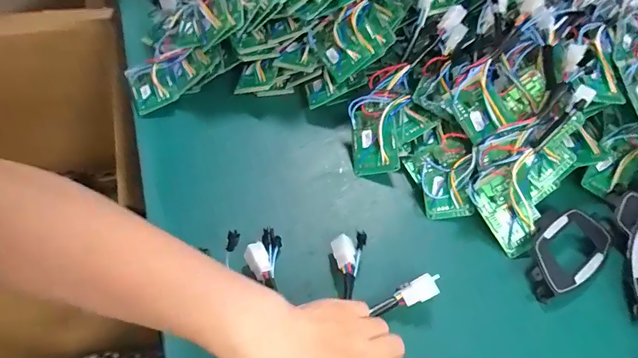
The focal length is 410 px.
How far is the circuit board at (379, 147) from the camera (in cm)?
46.1
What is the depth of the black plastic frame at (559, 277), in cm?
40.4
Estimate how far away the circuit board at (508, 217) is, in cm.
41.1
